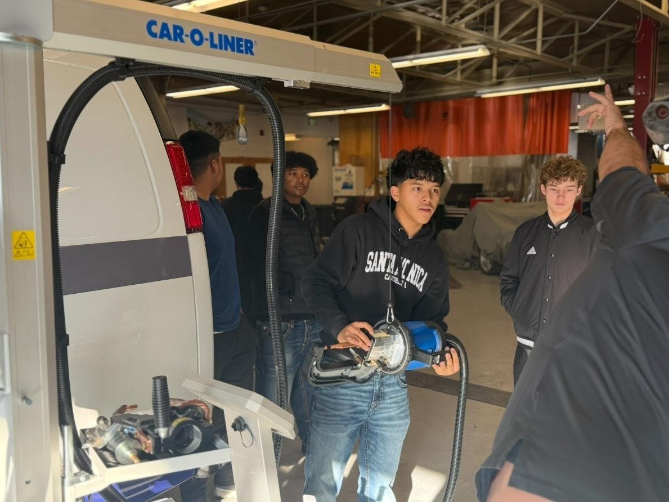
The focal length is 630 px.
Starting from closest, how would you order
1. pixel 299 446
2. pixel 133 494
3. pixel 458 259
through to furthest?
1. pixel 133 494
2. pixel 299 446
3. pixel 458 259

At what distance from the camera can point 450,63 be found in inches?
537

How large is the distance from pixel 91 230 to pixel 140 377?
0.58 meters

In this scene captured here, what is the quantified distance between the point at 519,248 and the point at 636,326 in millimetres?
2402

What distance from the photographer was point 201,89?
1215cm

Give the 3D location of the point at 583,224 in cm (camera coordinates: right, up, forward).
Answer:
(135, 14, 339)

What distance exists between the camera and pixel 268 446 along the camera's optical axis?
1712 mm

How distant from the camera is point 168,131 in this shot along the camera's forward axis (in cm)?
258

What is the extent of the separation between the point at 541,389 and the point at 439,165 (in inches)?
59.0

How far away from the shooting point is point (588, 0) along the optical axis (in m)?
9.72

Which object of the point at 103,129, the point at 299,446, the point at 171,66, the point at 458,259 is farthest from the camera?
the point at 458,259

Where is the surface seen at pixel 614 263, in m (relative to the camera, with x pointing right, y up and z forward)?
(0.59, -0.03, 1.31)

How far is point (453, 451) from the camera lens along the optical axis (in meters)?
2.59

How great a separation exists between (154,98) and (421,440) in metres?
2.87

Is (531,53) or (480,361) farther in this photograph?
(531,53)

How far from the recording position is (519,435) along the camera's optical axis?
1.23 m

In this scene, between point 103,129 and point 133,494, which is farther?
point 103,129

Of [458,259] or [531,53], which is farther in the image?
[458,259]

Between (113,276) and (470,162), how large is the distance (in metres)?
14.5

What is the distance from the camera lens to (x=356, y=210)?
1549 centimetres

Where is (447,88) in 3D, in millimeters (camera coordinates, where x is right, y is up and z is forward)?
(2746, 3960, 15263)

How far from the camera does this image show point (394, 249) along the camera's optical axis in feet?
8.64

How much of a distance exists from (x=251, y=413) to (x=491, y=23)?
10.4 meters
